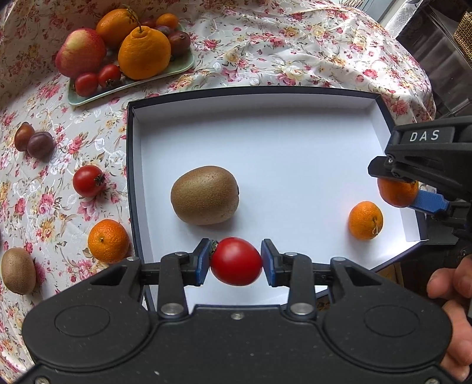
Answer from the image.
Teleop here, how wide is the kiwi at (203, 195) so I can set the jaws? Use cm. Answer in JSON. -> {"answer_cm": 5.6}
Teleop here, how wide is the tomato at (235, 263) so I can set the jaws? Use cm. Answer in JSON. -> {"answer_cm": 3.2}
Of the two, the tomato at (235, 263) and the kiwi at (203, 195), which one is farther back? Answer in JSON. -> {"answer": "kiwi"}
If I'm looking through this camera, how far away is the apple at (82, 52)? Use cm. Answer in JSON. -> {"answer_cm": 18.1}
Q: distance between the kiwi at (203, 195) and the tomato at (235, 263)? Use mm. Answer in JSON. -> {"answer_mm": 64}
